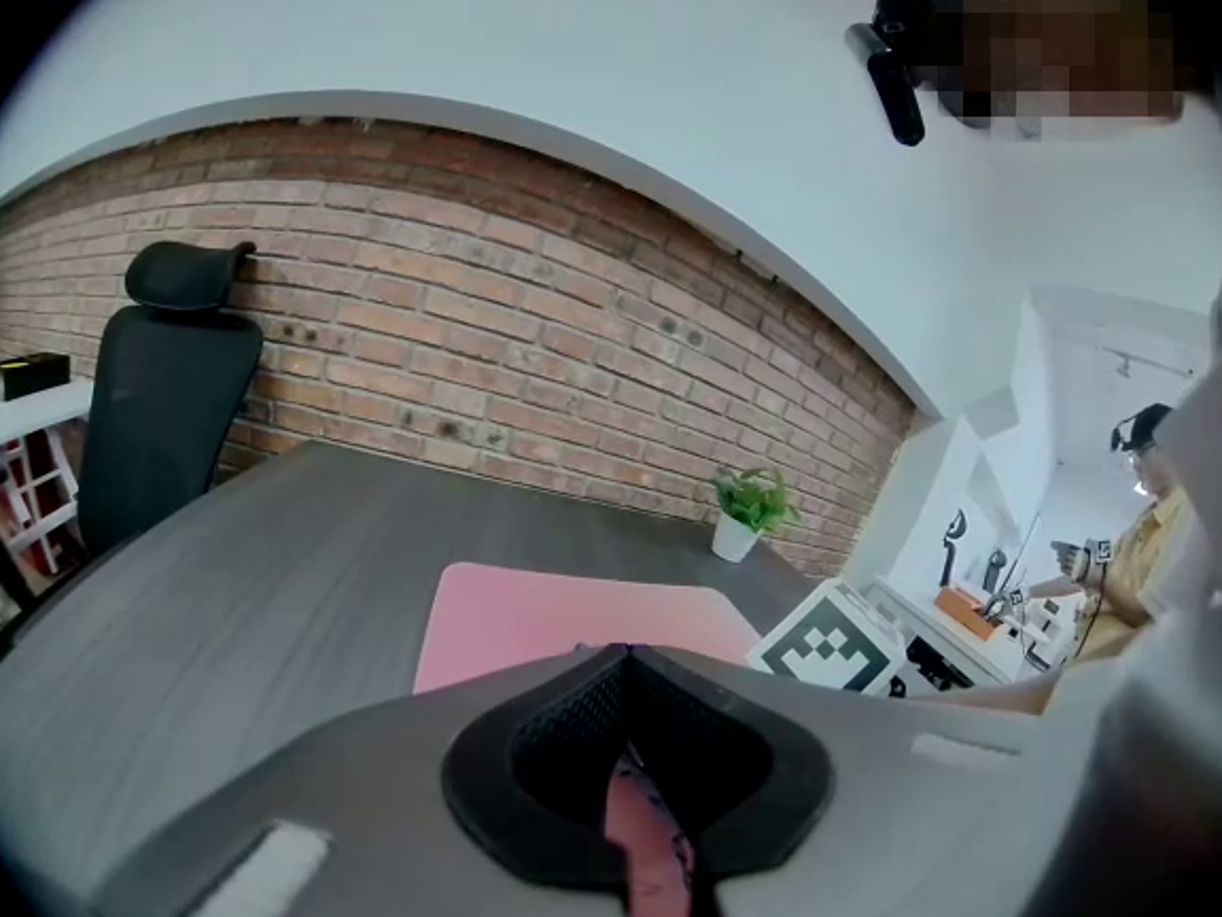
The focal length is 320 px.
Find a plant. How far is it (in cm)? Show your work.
Position in the image: (752, 502)
Opposite edges: (721, 509), (784, 483)
Apparent size = √((784 − 721)² + (509 − 483)²) = 68 px
Physical size ≈ 15.5 cm
Depth = focal length × physical size ÷ apparent size = 320 × 15.5 ÷ 68 = 72.9 cm
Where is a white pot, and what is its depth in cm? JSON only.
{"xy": [732, 542], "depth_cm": 69.5}
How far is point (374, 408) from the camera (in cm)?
55.2
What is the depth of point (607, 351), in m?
0.655
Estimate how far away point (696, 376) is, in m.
0.735
